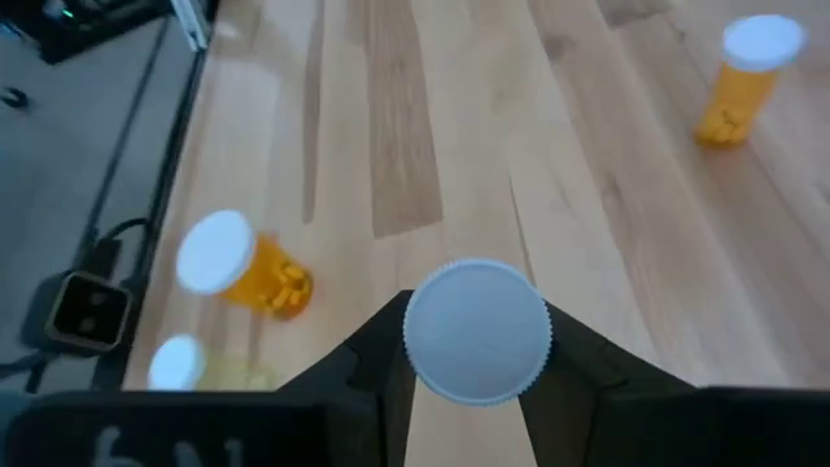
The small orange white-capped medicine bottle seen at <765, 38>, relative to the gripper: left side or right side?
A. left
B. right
B.
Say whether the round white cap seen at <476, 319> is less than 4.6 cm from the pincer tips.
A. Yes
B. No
A.
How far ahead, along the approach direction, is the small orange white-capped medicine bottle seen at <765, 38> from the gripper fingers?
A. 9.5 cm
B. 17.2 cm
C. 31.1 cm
A.
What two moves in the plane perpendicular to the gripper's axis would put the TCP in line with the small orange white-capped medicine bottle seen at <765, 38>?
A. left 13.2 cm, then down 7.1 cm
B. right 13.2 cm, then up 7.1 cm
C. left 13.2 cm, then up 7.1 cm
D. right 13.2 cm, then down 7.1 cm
B.
